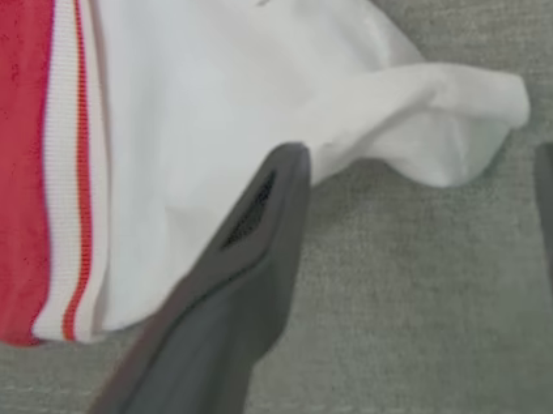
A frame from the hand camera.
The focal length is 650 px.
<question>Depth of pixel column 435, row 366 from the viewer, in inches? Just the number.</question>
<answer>5.3</answer>
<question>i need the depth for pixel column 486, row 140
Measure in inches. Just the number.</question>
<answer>4.8</answer>
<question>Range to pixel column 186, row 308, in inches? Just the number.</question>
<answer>3.3</answer>
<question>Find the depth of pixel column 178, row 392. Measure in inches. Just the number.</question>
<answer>2.9</answer>
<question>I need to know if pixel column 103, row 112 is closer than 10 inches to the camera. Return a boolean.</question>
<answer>True</answer>
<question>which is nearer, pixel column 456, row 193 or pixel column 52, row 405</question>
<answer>pixel column 456, row 193</answer>
